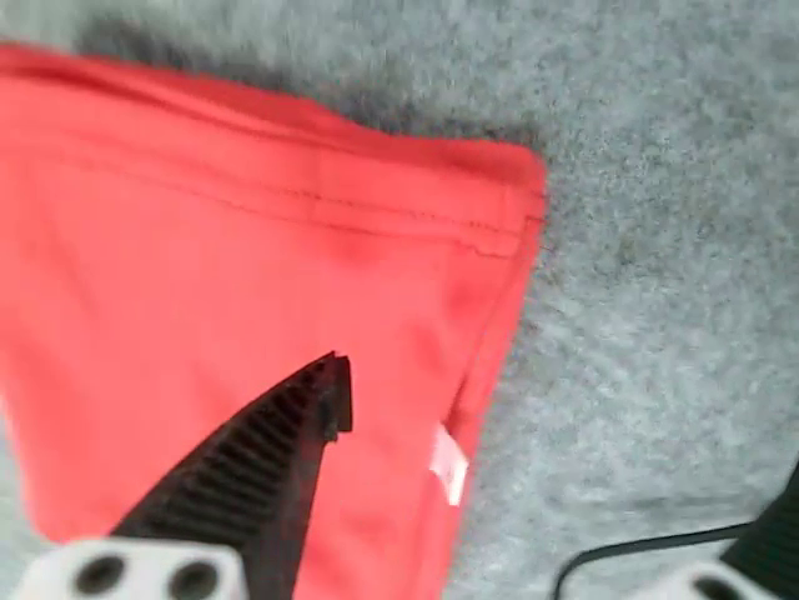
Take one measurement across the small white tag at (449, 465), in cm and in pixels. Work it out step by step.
Physical size ≈ 1.2 cm
Endpoints: (430, 462), (467, 468)
Size in pixels = √((467 - 430)² + (468 - 462)²) = 37 px
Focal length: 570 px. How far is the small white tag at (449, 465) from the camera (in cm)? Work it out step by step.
Distance = focal length × physical size / size in pixels = 570 × 1.2 / 37 = 18.5 cm
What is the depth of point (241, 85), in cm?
15.7
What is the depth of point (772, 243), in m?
0.147
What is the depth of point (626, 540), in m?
0.188
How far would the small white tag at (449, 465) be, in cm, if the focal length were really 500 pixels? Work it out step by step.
Distance = focal length × physical size / size in pixels = 500 × 1.2 / 37 = 16.2 cm
